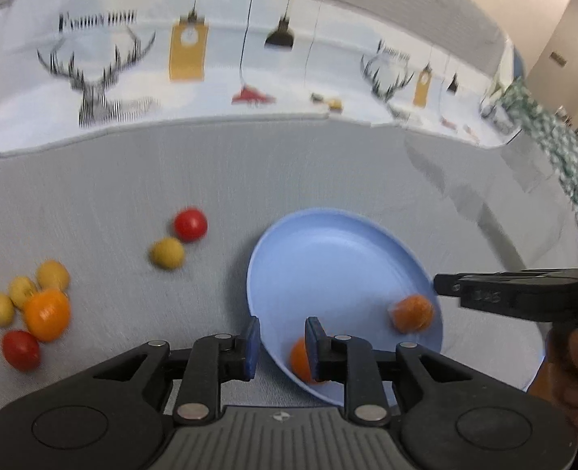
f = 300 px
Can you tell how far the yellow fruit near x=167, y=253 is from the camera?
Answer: approximately 23.8 centimeters
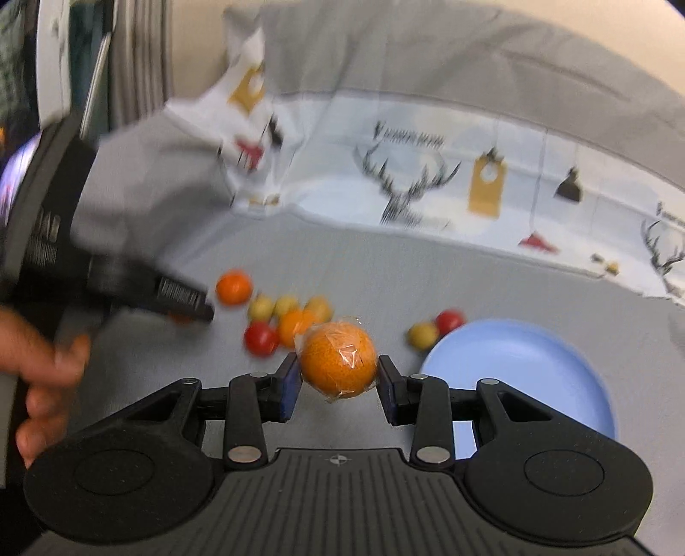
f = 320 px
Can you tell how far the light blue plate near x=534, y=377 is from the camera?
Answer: approximately 26.2 centimeters
